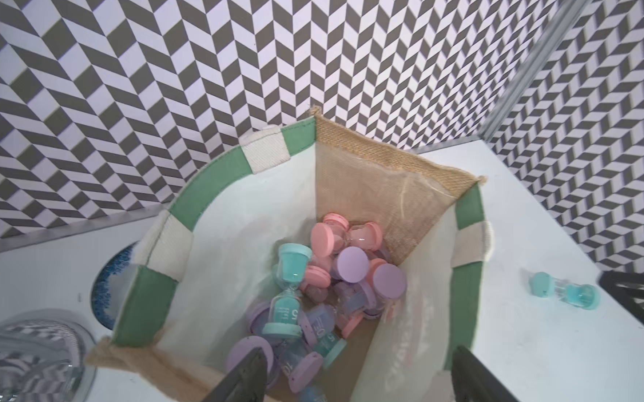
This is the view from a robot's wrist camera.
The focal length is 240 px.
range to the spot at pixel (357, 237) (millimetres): 357
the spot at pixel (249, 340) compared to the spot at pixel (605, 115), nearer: spot at pixel (249, 340)
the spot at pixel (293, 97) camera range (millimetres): 413
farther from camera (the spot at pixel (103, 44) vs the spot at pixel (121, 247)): spot at pixel (121, 247)
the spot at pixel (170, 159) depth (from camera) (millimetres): 410
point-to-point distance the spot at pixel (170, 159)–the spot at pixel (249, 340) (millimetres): 297
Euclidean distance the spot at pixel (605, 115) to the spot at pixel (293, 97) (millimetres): 633
